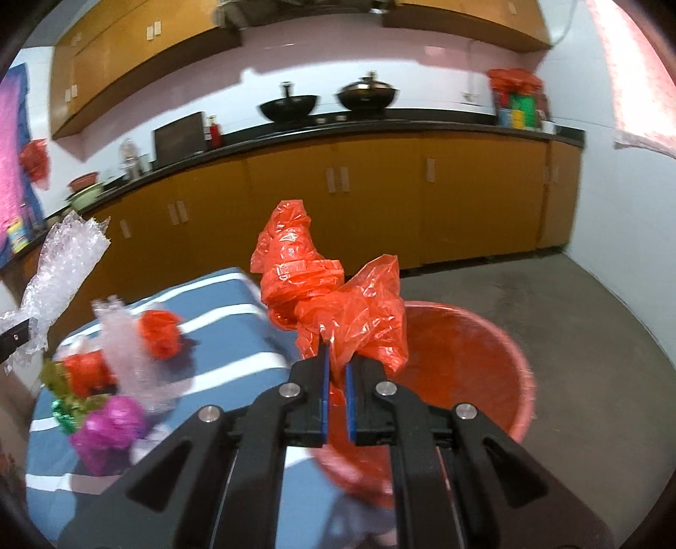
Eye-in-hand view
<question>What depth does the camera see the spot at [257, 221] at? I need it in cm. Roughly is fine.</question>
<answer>Somewhere near 111 centimetres.</answer>
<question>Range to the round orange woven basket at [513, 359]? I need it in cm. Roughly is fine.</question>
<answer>Maybe 25 centimetres.</answer>
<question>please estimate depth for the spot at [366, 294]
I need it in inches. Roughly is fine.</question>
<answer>5 inches, roughly.</answer>
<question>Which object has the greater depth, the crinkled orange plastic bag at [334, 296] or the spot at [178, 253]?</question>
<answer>The spot at [178, 253] lies farther out.</answer>
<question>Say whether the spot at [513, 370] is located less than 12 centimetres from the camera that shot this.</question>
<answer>No.</answer>
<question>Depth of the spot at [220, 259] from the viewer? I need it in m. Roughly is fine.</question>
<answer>It's 1.19 metres away.</answer>
